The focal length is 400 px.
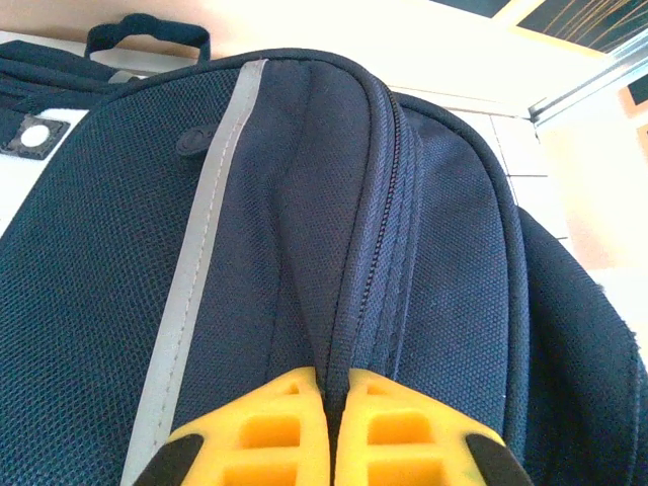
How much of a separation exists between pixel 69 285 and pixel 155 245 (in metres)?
0.029

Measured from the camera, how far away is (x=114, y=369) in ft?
0.366

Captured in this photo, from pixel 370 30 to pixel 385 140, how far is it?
1.243ft

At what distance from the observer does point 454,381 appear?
0.098 m

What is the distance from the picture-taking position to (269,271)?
0.371ft

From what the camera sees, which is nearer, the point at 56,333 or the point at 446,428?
the point at 446,428

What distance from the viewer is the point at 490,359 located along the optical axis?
10.1 cm

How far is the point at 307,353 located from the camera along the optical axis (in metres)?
0.100

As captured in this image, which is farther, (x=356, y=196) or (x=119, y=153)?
(x=119, y=153)

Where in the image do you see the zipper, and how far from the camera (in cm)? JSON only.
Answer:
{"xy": [377, 253], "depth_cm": 9.4}

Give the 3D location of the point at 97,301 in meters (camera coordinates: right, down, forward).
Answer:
(-0.068, 0.017, 0.120)

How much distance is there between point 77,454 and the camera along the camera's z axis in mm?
103

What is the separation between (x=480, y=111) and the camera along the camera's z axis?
1.925 ft

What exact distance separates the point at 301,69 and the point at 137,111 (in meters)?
0.062

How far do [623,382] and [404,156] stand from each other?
0.275 feet

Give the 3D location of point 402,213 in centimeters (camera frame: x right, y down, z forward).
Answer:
(2.1, -0.9, 10.6)

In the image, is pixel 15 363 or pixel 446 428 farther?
pixel 15 363

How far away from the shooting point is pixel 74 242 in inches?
5.09
